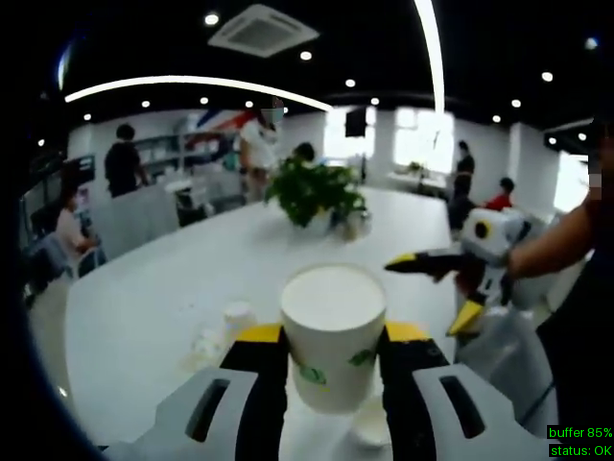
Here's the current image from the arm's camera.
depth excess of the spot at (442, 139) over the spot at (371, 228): 10.4 ft
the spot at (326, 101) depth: 16.1 ft
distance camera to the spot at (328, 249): 2.4 ft
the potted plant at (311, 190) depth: 2.3 ft
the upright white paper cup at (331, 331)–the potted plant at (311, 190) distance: 2.1 ft
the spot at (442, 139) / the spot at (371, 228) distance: 15.5 ft
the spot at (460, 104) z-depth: 11.4 ft
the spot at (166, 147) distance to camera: 10.6 ft
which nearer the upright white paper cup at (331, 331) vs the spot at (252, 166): The upright white paper cup at (331, 331)
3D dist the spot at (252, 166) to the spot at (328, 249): 3.3 ft
